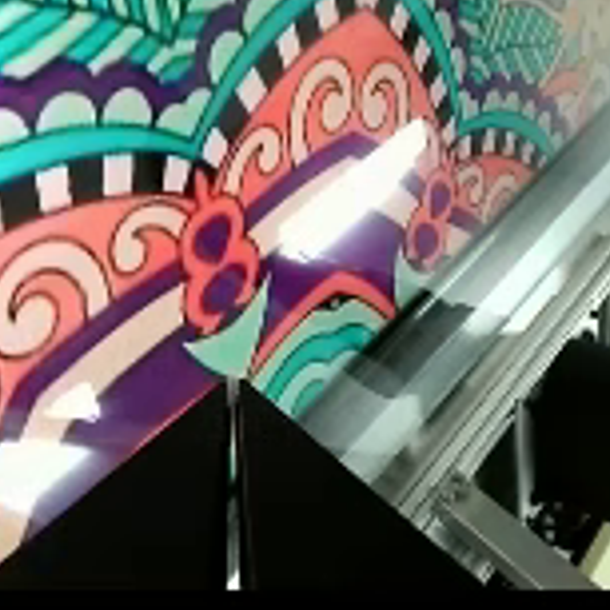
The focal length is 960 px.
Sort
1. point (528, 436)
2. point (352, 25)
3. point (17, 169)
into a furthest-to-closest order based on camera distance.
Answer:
point (528, 436)
point (352, 25)
point (17, 169)

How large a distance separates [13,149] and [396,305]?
1.066 feet

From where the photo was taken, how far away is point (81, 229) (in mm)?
378

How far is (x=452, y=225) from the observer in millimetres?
653

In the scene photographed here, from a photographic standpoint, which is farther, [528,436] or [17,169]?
[528,436]

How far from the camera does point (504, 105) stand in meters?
0.674

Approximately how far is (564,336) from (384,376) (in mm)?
241

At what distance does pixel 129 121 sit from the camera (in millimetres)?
383

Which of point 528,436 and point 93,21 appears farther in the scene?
point 528,436

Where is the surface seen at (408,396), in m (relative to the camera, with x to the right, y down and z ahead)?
(0.066, 0.059, 0.624)

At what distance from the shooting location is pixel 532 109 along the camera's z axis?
0.713 m

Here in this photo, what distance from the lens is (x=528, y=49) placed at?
684 millimetres

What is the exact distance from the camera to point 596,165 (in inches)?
31.83

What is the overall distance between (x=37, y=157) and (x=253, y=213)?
0.139 metres

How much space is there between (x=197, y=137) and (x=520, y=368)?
419mm

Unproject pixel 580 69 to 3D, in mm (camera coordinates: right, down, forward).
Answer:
(217, -186, 770)

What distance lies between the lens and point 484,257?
695 mm

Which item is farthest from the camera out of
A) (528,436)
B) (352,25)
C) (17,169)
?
(528,436)

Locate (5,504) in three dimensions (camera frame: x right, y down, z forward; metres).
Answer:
(-0.120, 0.081, 0.382)

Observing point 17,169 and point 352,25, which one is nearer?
point 17,169

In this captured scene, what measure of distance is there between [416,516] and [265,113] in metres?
0.321

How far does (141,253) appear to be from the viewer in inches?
16.12

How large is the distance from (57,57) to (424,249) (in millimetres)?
334
